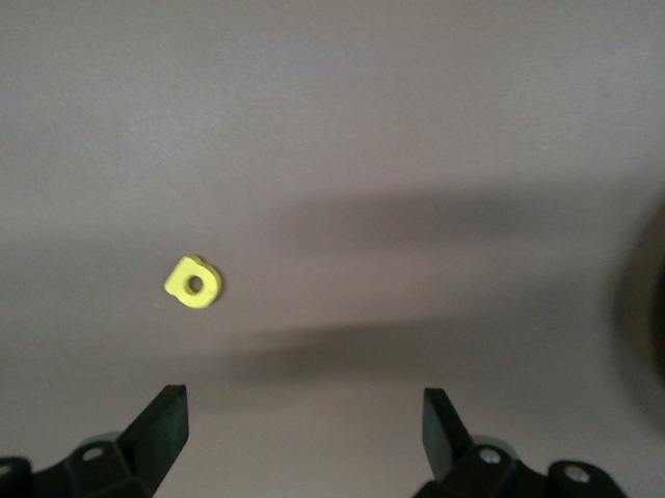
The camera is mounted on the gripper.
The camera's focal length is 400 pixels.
What is the distance between the camera and the spot at pixel <417, 447> (centimetres)? Format: JSON
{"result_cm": 24.0}
Estimate depth: the spot at pixel <216, 423>. Measure in centimetres. Format: JSON
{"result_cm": 24.0}
Can you estimate how far the spot at pixel <639, 95> is from the spot at pixel <335, 188> (centimetres)? Format: JSON
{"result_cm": 15.7}
